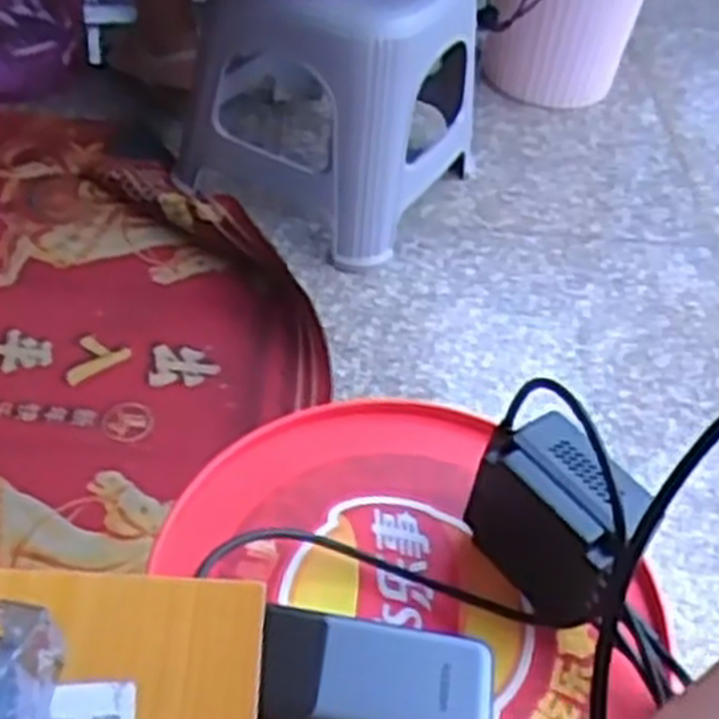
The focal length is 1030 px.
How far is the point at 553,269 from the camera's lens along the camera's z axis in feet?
4.164

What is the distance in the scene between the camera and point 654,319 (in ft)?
3.992

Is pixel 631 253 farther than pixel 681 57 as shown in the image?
No

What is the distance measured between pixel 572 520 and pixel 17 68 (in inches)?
44.13

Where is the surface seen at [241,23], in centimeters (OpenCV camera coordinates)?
(-13.0, -37.0, 111.1)

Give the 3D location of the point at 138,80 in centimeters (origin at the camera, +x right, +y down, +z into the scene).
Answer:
(-31.4, -39.7, 143.5)

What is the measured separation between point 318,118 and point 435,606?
103.5 centimetres

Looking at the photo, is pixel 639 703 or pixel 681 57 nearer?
pixel 639 703

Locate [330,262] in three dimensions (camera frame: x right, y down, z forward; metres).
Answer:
(-0.035, -0.116, 1.222)

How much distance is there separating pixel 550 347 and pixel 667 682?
2.299 ft

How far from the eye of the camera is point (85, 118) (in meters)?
1.375

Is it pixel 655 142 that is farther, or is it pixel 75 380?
pixel 655 142

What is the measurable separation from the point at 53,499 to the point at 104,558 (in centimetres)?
8.2

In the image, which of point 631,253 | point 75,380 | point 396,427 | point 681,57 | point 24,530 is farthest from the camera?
point 681,57

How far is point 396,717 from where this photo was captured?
1.430 ft

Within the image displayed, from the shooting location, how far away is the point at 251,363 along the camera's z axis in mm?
1097

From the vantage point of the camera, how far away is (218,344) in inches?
43.54

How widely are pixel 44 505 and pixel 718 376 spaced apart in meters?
0.733

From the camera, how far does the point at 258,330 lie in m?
1.116

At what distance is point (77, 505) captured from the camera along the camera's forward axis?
0.953 meters

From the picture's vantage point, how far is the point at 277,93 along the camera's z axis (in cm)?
144.0

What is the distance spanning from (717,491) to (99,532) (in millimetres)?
603

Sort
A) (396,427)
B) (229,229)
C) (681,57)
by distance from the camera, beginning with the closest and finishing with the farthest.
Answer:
(396,427), (229,229), (681,57)
